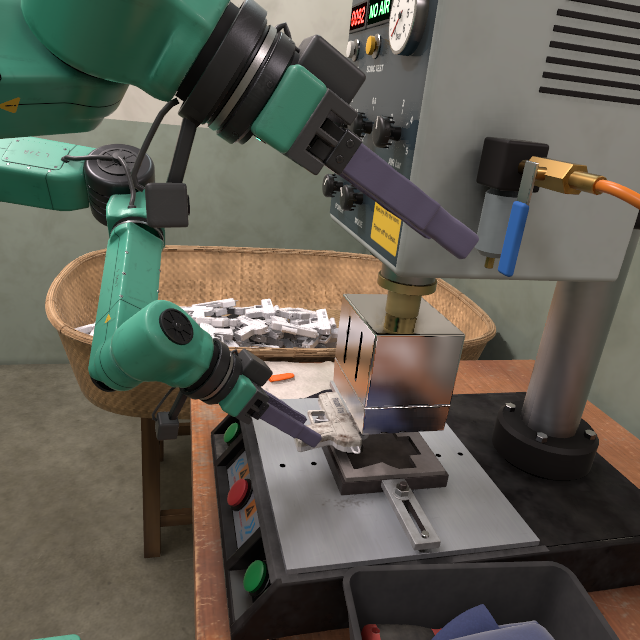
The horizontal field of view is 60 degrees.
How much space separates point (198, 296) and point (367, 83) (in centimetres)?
140.2

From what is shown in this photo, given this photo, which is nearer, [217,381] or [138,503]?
[217,381]

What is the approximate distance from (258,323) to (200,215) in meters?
1.164

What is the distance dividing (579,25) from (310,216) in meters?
2.130

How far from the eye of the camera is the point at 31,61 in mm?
268

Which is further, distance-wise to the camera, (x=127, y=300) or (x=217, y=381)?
(x=127, y=300)

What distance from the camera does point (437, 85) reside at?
0.459 m

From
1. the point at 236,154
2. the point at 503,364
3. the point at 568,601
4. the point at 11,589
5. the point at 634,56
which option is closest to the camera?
the point at 634,56

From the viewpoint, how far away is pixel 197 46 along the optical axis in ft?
0.856

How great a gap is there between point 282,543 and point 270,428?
0.226 m

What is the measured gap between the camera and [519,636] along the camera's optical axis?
1.708 ft

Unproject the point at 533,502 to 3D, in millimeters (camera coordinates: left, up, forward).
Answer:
(-283, -242, 727)

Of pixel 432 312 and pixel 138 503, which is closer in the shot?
pixel 432 312

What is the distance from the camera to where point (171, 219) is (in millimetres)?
298

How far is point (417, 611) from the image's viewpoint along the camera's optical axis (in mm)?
596

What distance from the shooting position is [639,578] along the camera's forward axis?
27.53 inches

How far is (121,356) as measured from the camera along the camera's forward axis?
54.5cm

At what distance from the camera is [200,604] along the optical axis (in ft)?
2.014

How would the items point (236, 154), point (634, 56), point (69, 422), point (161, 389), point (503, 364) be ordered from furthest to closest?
point (236, 154)
point (69, 422)
point (503, 364)
point (161, 389)
point (634, 56)

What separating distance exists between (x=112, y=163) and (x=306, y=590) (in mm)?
566

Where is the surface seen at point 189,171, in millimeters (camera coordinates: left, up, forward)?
(562, 640, 2365)

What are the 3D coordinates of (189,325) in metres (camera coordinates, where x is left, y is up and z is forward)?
(0.135, -0.006, 0.566)

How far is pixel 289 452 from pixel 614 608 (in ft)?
1.455
